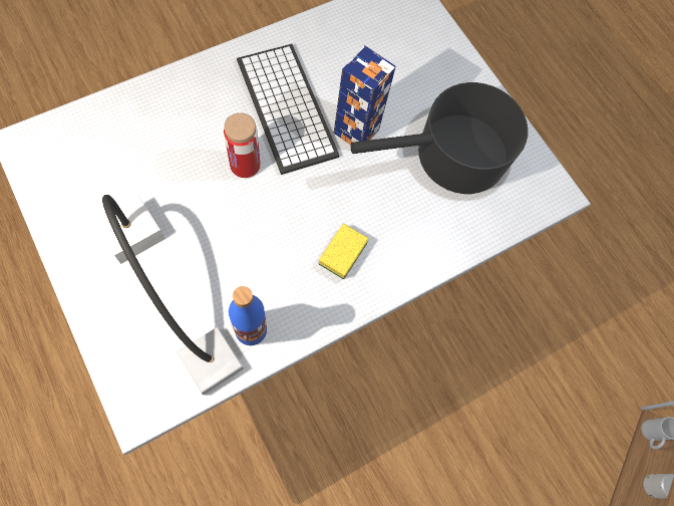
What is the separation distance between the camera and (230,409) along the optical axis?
1.974 meters

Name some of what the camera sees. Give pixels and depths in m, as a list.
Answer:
- pot (466, 137): 1.313 m
- sponge (343, 251): 1.171 m
- bottle (248, 316): 0.967 m
- keyboard (287, 108): 1.287 m

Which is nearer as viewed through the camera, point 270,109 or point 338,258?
point 338,258

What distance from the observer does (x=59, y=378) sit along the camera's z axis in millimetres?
1965

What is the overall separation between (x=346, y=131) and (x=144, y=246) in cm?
46.9

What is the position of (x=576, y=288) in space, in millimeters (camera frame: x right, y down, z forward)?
(880, 131, 2219)

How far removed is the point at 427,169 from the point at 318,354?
98.8 cm

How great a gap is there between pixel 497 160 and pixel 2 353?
169.3 centimetres

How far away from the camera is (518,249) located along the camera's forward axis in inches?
88.81

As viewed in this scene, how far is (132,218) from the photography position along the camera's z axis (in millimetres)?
1136

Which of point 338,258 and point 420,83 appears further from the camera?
point 420,83

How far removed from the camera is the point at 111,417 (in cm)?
105.8

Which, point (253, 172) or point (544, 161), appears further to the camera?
point (544, 161)

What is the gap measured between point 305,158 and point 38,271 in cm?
131.1

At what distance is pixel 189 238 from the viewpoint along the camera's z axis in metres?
1.186

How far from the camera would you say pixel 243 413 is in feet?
6.472

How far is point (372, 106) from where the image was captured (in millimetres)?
1143

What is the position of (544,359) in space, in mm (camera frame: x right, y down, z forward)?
(727, 375, 2115)
